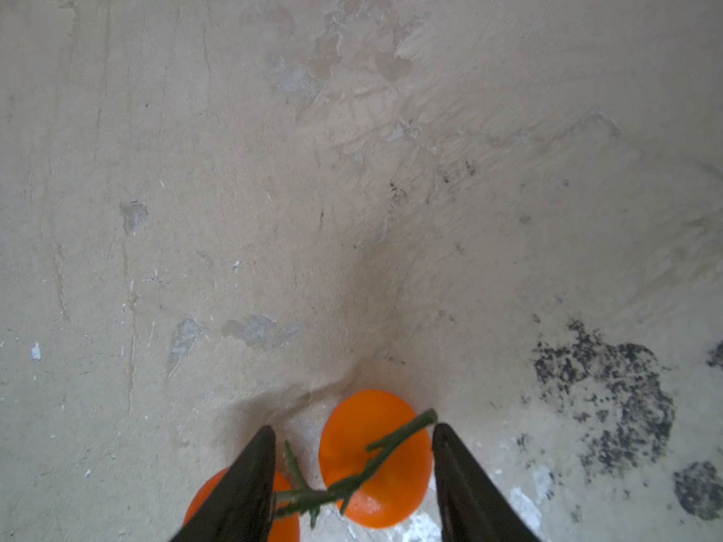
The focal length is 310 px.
Q1. Left/right offset of the thin green stem at x=341, y=489 with respect to the end effector, in m? Number only. Use signs: + is right.
A1. -0.002

Q2. What's the depth to the thin green stem at x=341, y=489, in m? Number only.
A2. 0.099

Q3. In this wrist-cam shot, should you move up or down to point straight at the thin green stem at x=341, y=489?
A3. down

